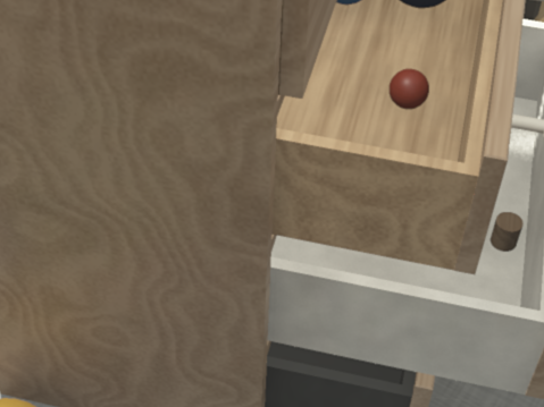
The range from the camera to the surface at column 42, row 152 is 532 mm.
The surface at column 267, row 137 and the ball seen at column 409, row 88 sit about 169 mm from each other.
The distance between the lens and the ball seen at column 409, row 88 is 620 mm.
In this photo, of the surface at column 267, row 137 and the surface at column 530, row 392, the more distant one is the surface at column 530, row 392.
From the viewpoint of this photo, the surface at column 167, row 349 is 640 mm away.
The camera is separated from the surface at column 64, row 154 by 529 mm.
